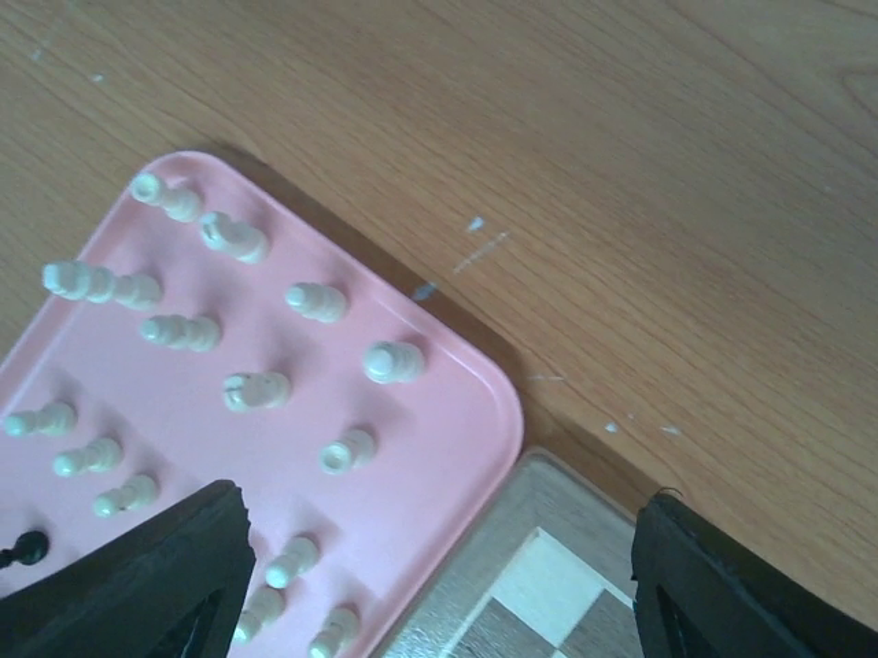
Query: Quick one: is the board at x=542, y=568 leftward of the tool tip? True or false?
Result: false
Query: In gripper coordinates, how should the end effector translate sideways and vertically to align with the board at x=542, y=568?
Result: right: 37mm; down: 101mm
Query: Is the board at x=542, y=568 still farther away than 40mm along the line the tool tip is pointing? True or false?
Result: true
